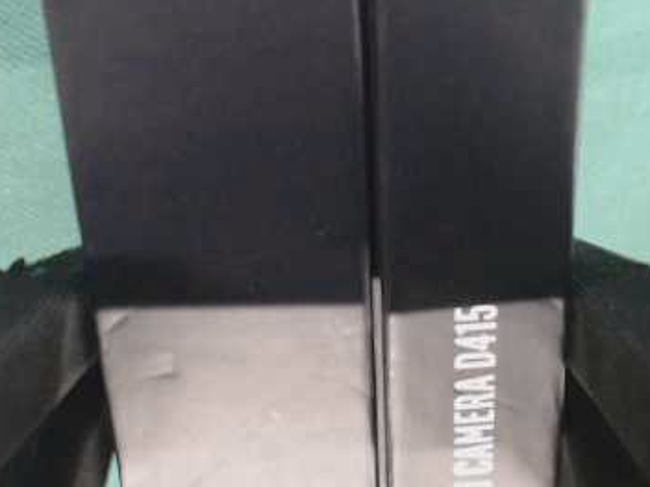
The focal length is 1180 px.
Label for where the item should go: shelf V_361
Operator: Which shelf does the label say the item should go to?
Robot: The item should go to shelf V_361.
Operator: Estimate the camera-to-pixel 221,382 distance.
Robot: Approximately 145 mm
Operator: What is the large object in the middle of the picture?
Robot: A camera box
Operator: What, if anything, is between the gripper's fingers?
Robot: A black and silver box is between the gripper's fingers.
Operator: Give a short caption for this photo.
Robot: Black and silver camera box up close
